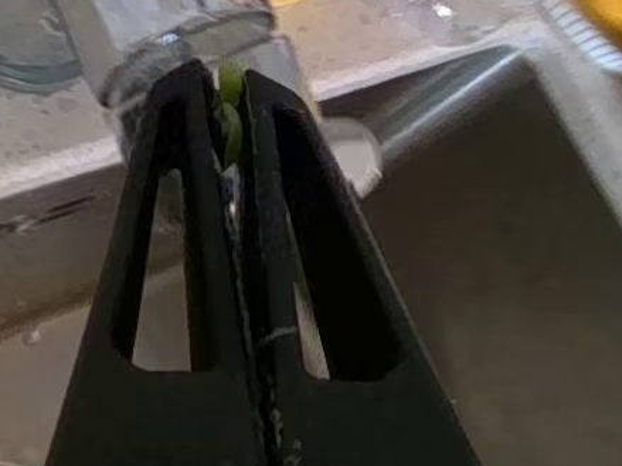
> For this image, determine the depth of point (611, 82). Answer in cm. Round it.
42
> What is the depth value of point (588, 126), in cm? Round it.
41
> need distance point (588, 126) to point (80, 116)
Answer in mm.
244
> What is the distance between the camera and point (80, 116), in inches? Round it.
10
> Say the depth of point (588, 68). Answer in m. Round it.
0.42
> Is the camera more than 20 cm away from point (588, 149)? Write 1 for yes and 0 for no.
1
